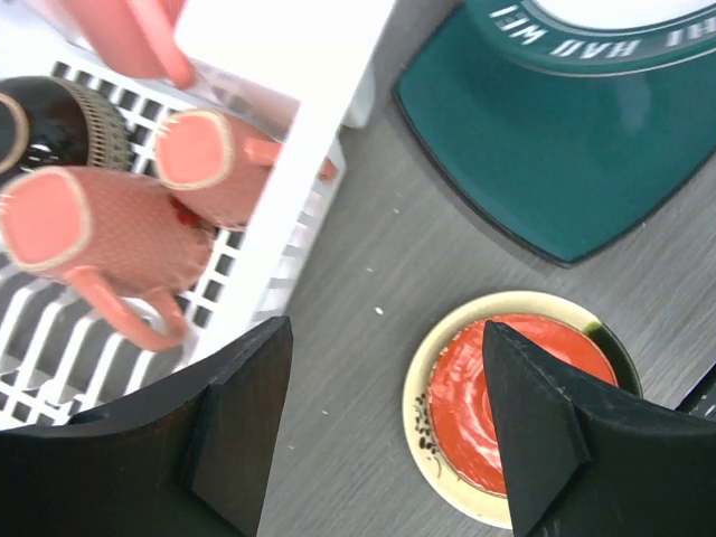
Order the surface at 441,501 and the surface at 658,427 by distance to the camera: which is closest?
The surface at 658,427, I think.

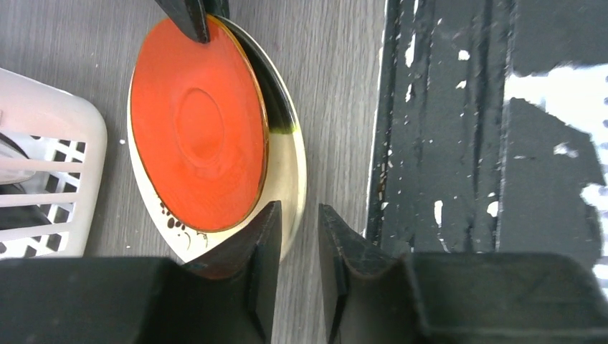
Order the surface at 499,88 and the surface at 82,170 by distance to the camera: which is closest?
The surface at 499,88, I think.

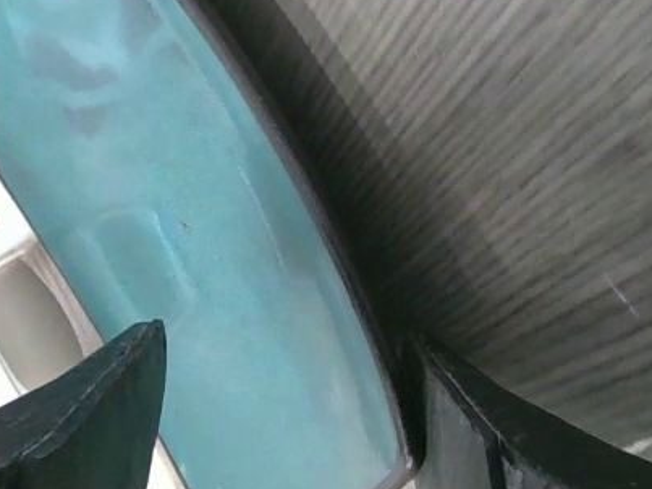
Order the surface at 508,403 and the surface at 332,199 by distance to the camera: which is closest?
The surface at 508,403, I think.

